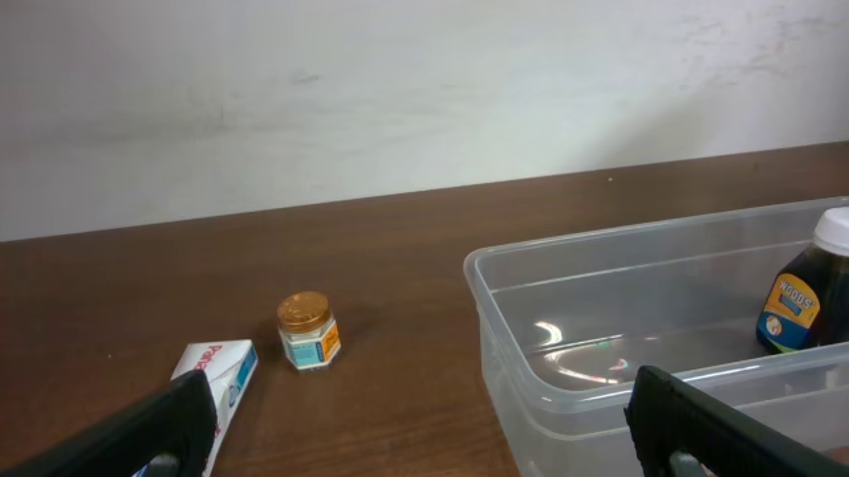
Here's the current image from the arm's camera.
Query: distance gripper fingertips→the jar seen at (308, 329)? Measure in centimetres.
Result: 24.0cm
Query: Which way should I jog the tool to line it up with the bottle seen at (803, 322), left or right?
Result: right
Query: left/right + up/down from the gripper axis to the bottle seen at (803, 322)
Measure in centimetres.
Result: 25.6cm right and 10.6cm down
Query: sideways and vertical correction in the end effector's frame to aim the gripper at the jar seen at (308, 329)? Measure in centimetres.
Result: 8.7cm left and 12.7cm down
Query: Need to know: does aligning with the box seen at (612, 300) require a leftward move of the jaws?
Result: no
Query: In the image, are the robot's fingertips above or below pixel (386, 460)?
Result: above
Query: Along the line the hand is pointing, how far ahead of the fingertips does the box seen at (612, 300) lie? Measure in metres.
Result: 0.199m
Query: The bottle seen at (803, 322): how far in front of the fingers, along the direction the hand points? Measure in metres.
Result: 0.164m
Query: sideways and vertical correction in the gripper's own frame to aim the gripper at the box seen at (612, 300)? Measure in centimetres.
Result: 14.0cm right and 11.1cm down
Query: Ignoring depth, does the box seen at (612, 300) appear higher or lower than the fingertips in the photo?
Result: higher
